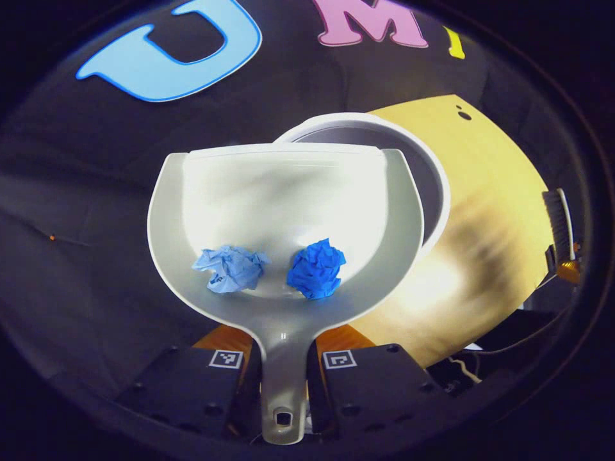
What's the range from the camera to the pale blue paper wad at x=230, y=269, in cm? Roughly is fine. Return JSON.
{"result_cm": 12}
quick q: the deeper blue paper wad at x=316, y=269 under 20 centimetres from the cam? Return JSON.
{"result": true}
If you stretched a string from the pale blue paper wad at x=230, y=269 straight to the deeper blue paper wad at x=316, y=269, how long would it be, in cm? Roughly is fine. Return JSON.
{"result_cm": 5}
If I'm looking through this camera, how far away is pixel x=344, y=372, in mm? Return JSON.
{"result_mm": 60}
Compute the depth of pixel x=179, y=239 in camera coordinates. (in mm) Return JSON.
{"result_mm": 124}
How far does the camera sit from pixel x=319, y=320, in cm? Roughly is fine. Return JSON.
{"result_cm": 11}
